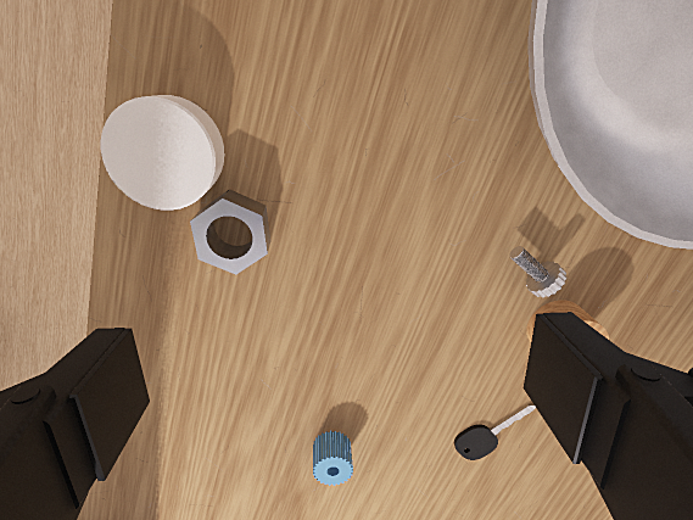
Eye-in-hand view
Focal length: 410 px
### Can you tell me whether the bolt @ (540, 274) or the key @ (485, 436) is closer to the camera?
The bolt.

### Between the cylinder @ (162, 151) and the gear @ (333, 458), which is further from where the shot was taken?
The gear.

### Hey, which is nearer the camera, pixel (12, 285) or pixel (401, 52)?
Pixel (401, 52).

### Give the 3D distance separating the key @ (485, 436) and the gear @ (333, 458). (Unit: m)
0.099 m.

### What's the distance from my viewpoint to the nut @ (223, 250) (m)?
0.197 m.

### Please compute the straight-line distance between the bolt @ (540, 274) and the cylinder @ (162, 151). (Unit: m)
0.184 m.

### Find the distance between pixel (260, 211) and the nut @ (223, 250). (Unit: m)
0.028 m.

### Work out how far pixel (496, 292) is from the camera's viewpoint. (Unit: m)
0.228 m.

